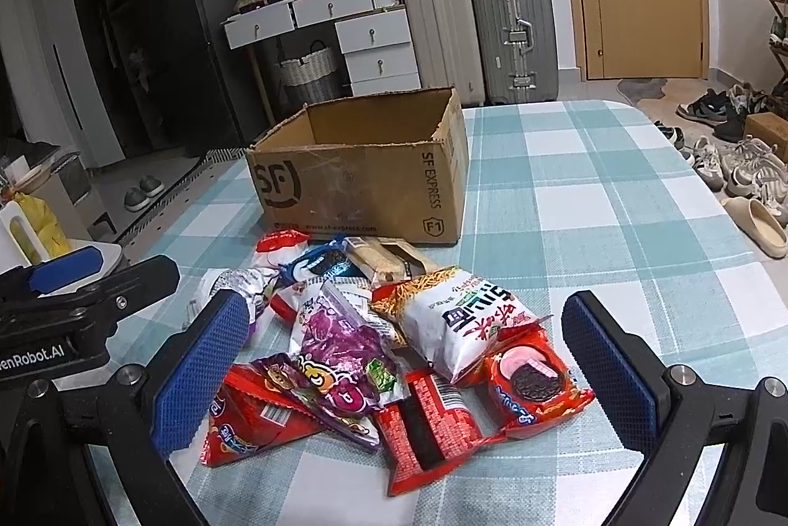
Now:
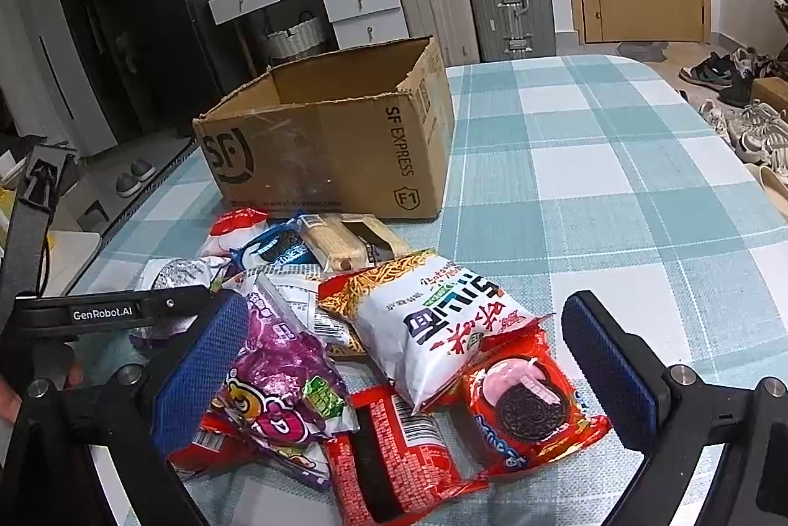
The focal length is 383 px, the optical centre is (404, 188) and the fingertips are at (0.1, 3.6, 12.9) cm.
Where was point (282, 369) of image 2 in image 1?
[349, 353]
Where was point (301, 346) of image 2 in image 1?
[360, 336]
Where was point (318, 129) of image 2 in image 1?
[362, 167]
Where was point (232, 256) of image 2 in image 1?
[281, 270]
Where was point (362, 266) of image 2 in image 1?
[403, 278]
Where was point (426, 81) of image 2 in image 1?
[451, 130]
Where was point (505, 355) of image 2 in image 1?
[515, 344]
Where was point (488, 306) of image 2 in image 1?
[503, 307]
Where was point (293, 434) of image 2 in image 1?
[355, 404]
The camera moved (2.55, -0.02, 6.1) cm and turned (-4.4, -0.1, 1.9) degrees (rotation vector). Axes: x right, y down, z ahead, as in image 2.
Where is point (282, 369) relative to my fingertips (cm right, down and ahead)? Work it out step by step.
Same point in image 1: (349, 353)
Lens distortion: too large to triangulate
Estimated depth: about 14.8 cm
Right of the camera: about -5.4 cm
Down from the camera: about 8.0 cm
From the fingertips = (right, down, depth) - fingertips = (-5.4, 8.0, 14.8) - (0.1, 3.6, 12.9) = (-5.5, 4.4, 1.9) cm
Would the fingertips close on that exact spot? no
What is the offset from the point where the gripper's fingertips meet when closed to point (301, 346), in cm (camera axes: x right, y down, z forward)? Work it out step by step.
Same point in image 1: (360, 336)
Lens distortion: too large to triangulate
Estimated depth: about 15.8 cm
Right of the camera: about -4.7 cm
Down from the camera: about 7.1 cm
From the fingertips = (right, down, depth) - fingertips = (-4.7, 7.1, 15.8) - (0.1, 3.6, 12.9) = (-4.8, 3.5, 2.9) cm
Would the fingertips close on that exact spot? no
